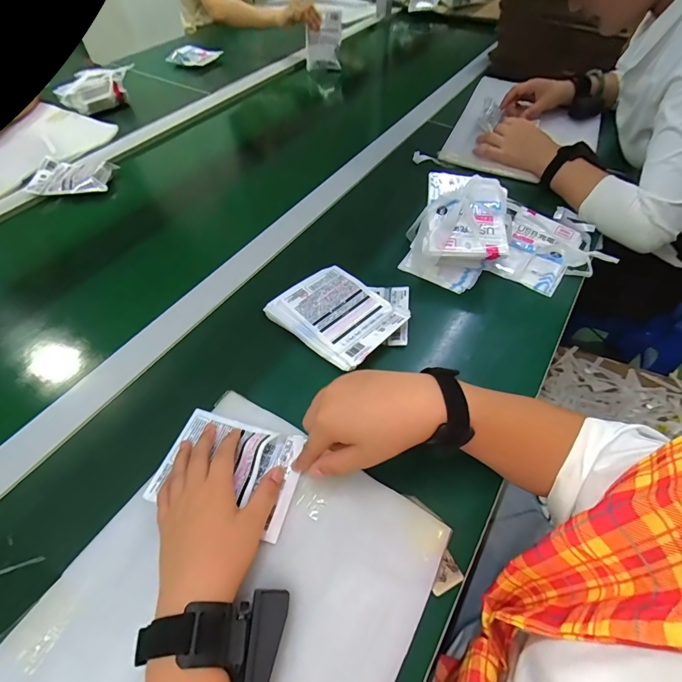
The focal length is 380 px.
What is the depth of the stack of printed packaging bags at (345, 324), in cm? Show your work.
Edges: (264, 308), (409, 317)
True size ≈ 18.7 cm
Size in pixels = √((409 - 264)² + (317 - 308)²) = 145 px
Distance = focal length · true size / size in pixels = 380 · 18.7 / 145 = 49.0 cm
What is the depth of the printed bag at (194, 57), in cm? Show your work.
Edges: (165, 60), (223, 51)
True size ≈ 15.9 cm
Size in pixels = √((223 - 165)² + (60 - 51)²) = 59 px
Distance = focal length · true size / size in pixels = 380 · 15.9 / 59 = 102.4 cm
